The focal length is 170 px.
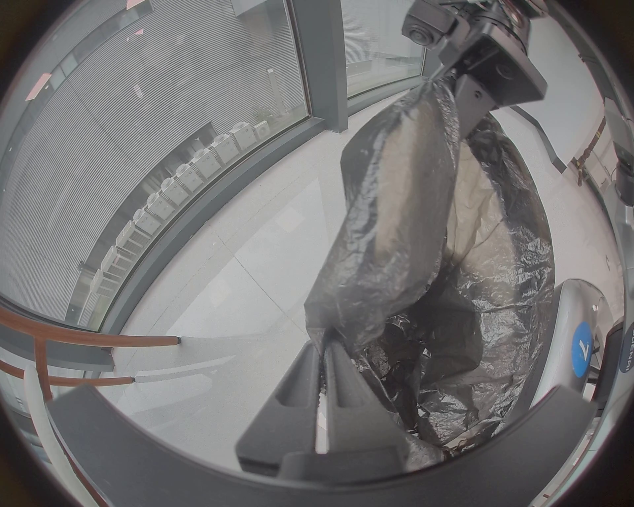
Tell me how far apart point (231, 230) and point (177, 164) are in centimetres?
30.1

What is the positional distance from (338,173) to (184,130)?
52.6cm

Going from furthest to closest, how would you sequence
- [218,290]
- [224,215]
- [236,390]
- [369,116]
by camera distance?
[369,116], [224,215], [218,290], [236,390]

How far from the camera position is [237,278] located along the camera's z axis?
0.442 metres

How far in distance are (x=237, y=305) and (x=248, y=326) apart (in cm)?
6.4

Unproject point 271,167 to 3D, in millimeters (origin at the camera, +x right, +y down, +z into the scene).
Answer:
(-177, -338, 609)

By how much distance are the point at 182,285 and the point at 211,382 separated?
0.992ft

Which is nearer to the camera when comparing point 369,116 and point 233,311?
point 233,311

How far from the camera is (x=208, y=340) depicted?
0.381 metres

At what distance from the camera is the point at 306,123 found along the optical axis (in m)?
0.636

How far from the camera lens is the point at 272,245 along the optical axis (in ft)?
1.541

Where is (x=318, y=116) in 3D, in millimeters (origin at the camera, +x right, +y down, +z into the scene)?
(6, -619, 638)

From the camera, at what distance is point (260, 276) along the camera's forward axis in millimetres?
438

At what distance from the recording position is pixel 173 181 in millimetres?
448

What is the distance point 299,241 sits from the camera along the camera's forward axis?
18.34 inches

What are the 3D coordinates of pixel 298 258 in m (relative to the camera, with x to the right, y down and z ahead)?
(-0.049, 0.010, 0.445)

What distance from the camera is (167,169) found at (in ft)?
1.346

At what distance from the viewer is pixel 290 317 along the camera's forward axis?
0.389m

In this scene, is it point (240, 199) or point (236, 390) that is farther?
point (240, 199)

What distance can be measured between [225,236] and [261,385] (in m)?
0.431

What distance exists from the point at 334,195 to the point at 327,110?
0.424 m

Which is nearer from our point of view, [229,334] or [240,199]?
[229,334]

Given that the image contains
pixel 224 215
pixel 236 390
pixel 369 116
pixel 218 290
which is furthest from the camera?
pixel 369 116
